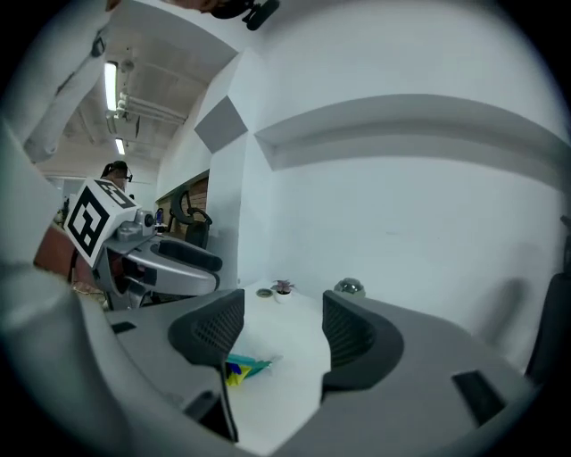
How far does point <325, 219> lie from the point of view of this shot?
55.4 cm
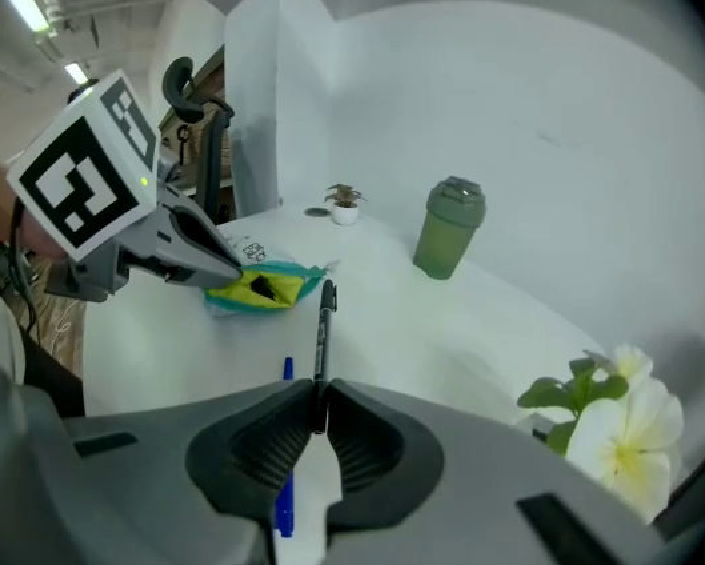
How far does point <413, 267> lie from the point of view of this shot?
34.9 cm
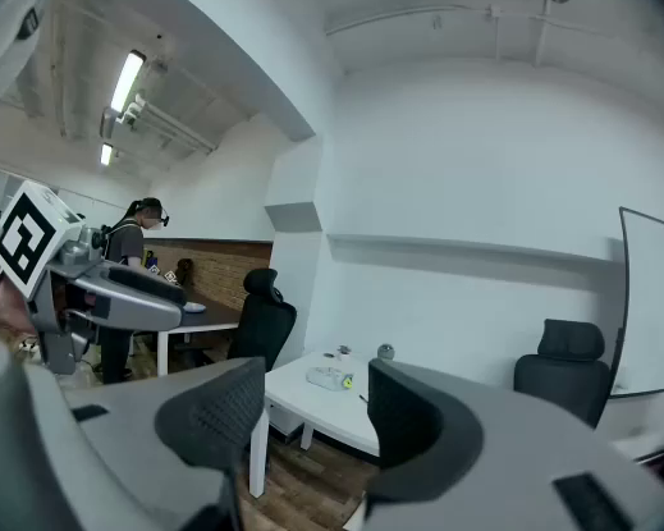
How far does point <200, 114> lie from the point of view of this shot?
191.5 cm
